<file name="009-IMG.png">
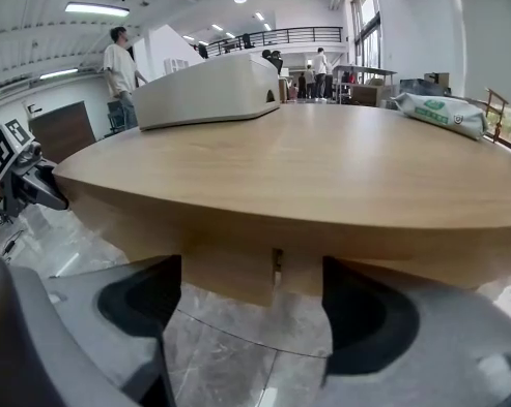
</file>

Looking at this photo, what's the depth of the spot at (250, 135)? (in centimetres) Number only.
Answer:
12.1
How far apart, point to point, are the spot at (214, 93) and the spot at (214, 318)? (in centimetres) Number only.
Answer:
52.5
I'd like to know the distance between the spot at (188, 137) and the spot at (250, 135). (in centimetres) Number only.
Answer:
6.7
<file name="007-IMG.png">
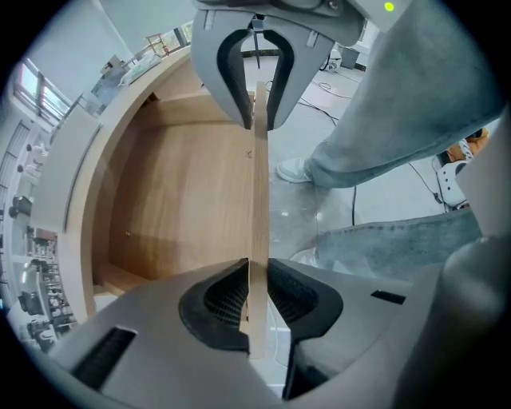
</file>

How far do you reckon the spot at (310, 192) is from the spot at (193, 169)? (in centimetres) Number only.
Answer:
47.2
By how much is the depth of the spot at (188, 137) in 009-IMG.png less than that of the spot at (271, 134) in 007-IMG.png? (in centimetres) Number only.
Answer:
45.9
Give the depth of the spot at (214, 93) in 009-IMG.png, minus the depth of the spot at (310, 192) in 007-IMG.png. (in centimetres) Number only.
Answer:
-33.5
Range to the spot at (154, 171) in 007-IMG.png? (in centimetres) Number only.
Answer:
15.7
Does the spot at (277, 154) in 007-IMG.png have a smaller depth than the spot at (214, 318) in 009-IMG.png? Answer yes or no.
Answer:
no
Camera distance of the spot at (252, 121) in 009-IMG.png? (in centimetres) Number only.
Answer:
17.8
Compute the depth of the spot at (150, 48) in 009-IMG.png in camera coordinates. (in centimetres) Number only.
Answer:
220.9
